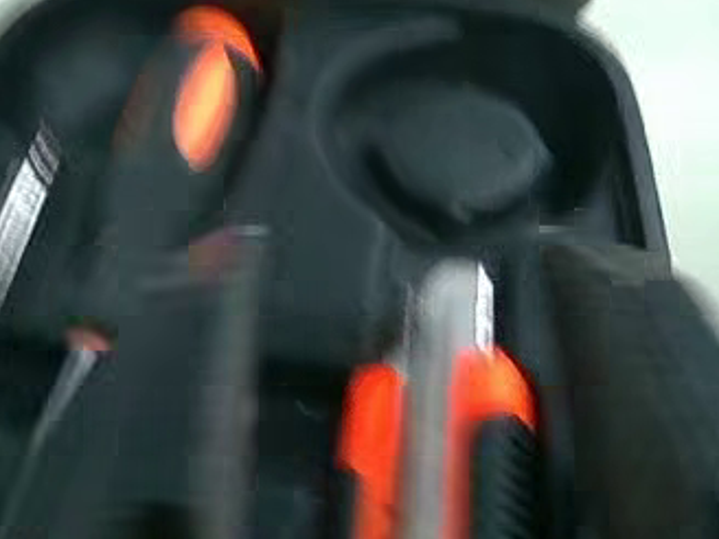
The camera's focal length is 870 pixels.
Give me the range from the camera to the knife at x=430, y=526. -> approx. 129 millimeters
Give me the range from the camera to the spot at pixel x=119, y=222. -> approx. 162 millimeters
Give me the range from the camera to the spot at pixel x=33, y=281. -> approx. 158 millimeters
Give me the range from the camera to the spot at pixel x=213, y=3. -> approx. 196 millimeters
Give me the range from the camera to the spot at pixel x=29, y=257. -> approx. 161 millimeters
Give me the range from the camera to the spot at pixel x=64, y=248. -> approx. 164 millimeters
